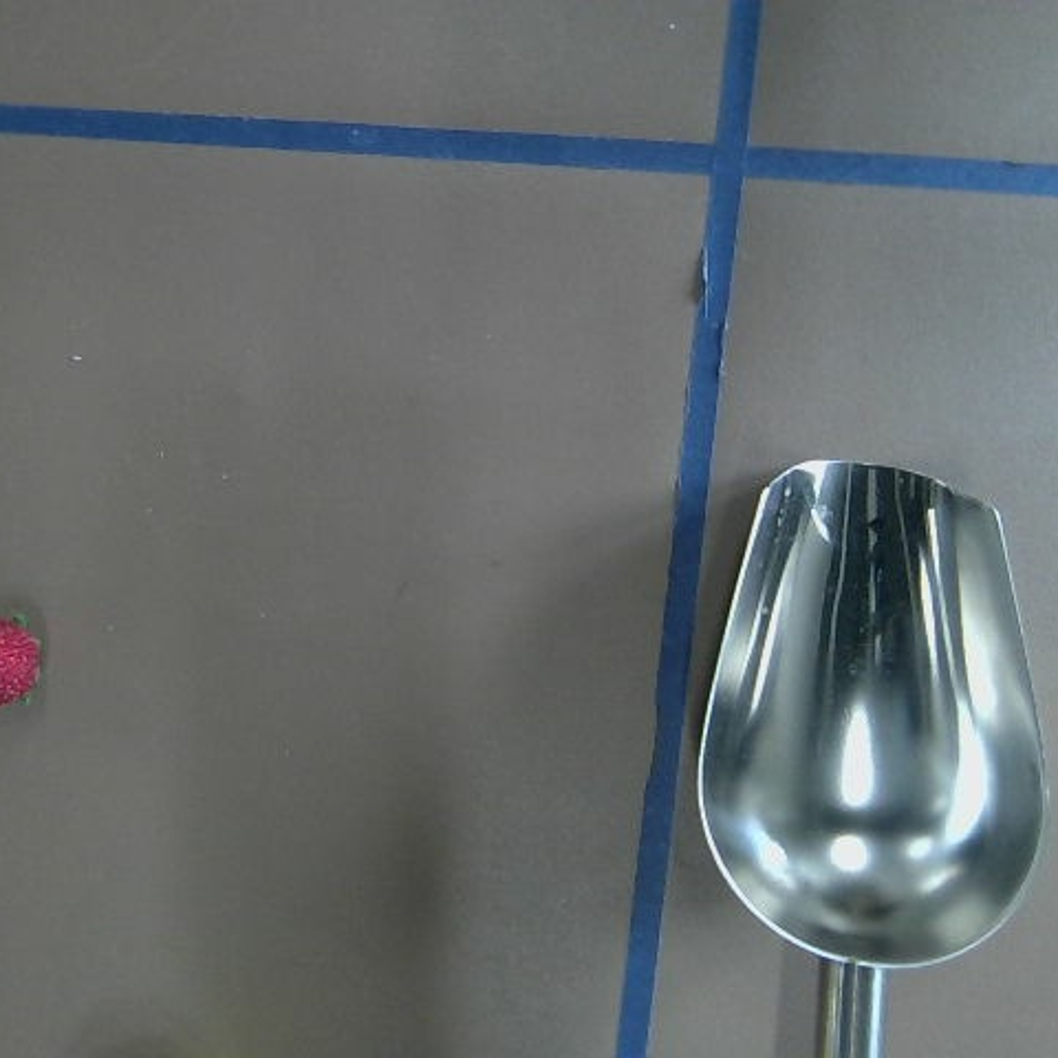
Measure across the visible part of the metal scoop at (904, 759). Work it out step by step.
True size ≈ 9.6 cm
Edge pixels: (699, 759), (1041, 759)
Size in pixels = 1041 - 699 = 342 px
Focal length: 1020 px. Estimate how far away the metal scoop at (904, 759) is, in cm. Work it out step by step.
Depth = focal length * true size / size in pixels = 1020 * 9.6 / 342 = 28.6 cm
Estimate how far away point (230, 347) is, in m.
0.35
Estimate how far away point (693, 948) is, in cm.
33.8
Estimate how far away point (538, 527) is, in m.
0.34
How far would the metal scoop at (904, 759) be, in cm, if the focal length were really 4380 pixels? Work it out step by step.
Depth = focal length * true size / size in pixels = 4380 * 9.6 / 342 = 122.9 cm
